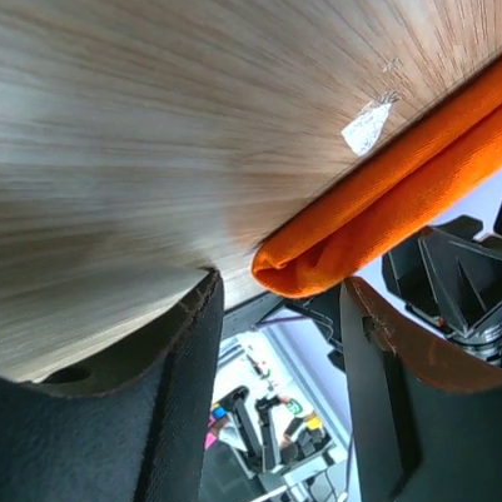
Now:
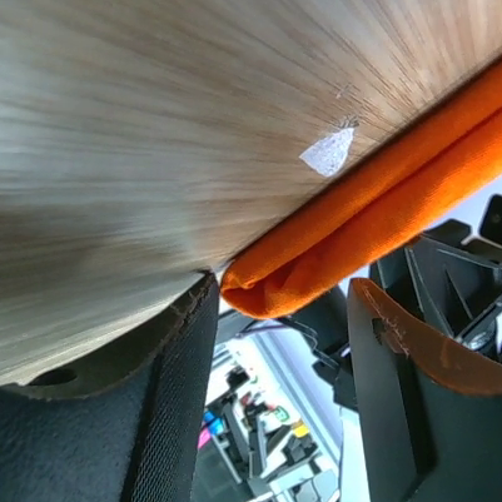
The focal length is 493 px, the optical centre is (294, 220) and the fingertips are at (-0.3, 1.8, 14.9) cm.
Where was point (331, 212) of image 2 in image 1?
[362, 191]
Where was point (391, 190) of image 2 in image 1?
[421, 168]
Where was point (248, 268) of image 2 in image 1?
[280, 248]
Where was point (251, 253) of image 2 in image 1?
[283, 233]
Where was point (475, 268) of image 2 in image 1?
[489, 261]
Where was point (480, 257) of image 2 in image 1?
[494, 250]
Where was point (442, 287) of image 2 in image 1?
[456, 278]
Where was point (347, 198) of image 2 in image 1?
[378, 177]
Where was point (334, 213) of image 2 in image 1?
[366, 192]
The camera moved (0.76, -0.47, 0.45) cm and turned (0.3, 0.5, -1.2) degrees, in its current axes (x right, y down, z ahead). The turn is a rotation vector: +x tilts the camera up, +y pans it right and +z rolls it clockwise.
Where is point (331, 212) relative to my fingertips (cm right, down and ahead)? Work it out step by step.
In image 1: (362, 191)
Lens distortion: small
With the camera's turn undone = (362, 191) rotated by (-0.3, -0.5, 1.2) degrees = (358, 195)
Shift in x = 358 - 331 = 27 px
Pixels from centre = 358 - 294 = 64 px
Depth = (focal length * move right - pixels from centre * move ahead) / shift = (493 * 0.76 - 64 * 0.45) / 27 = (374.68 - 28.8) / 27 = 345.88 / 27 = 12.8 cm
Right of the camera = (x - centre x) * depth / focal length = (331 - 294) * 12.8 / 493 = 1.0 cm
Down from the camera = (y - centre y) * depth / focal length = (212 - 220) * 12.8 / 493 = -0.2 cm
Offset = (right, down, depth) - fingertips = (1.0, -0.2, 12.8) - (-0.3, 1.8, 14.9) = (1.3, -2.0, -2.1) cm
Would closing now pinch that exact spot? no
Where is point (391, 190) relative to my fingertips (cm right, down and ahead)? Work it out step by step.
In image 1: (421, 168)
Lens distortion: small
With the camera's turn undone = (421, 168) rotated by (-0.3, -0.5, 1.2) degrees = (417, 173)
Shift in x = 417 - 391 = 26 px
Pixels from centre = 417 - 294 = 123 px
Depth = (focal length * move right - pixels from centre * move ahead) / shift = (493 * 0.76 - 123 * 0.45) / 26 = (374.68 - 55.35) / 26 = 319.33 / 26 = 12.3 cm
Right of the camera = (x - centre x) * depth / focal length = (391 - 294) * 12.3 / 493 = 2.4 cm
Down from the camera = (y - centre y) * depth / focal length = (190 - 220) * 12.3 / 493 = -0.7 cm
Offset = (right, down, depth) - fingertips = (2.4, -0.7, 12.3) - (-0.3, 1.8, 14.9) = (2.7, -2.5, -2.6) cm
Would closing now pinch that exact spot? no
